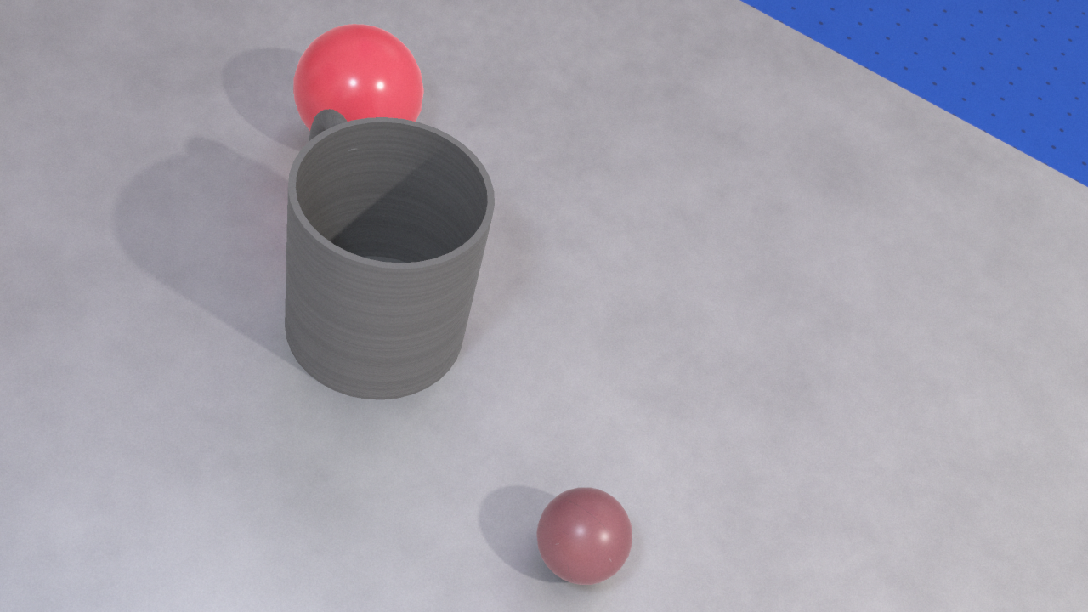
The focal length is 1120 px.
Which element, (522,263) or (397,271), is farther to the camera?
(522,263)

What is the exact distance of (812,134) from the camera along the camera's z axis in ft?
2.239

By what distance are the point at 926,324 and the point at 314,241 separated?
343 millimetres

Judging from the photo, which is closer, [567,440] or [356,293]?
[356,293]

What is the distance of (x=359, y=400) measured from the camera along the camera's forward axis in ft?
1.659

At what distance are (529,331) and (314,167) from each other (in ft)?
0.448

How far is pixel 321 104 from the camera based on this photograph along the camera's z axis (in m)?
0.552

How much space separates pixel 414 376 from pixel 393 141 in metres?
0.105

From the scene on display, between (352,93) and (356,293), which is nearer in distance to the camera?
(356,293)

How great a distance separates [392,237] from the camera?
54.2 cm

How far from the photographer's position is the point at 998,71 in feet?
6.725

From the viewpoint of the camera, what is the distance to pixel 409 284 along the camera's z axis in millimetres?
444

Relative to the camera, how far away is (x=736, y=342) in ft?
1.869

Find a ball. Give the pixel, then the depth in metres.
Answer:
[584, 535], 0.444 metres

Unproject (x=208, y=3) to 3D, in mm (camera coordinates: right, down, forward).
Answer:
(-195, -176, 648)

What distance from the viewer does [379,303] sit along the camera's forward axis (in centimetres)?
45.1

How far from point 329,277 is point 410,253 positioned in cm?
10.5

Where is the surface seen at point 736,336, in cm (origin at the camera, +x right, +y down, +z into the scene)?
(9.9, 1.5, 57.2)
